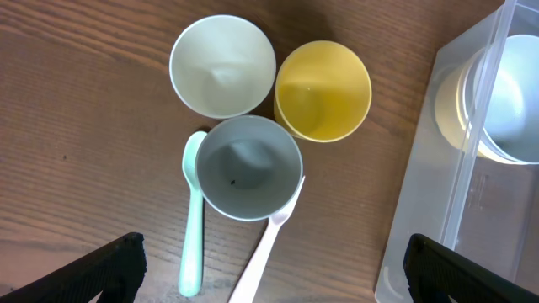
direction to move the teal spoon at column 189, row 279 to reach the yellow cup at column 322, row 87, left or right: right
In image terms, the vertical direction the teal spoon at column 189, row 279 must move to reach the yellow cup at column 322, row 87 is up.
